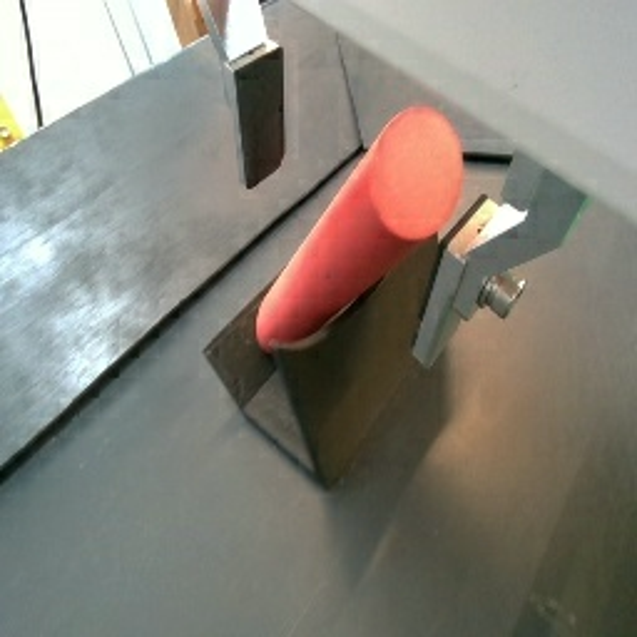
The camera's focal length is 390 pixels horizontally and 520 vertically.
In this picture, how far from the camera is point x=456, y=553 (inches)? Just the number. 6.5
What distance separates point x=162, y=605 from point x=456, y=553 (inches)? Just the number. 5.6
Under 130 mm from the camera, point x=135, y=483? no
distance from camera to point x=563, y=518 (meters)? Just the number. 0.161
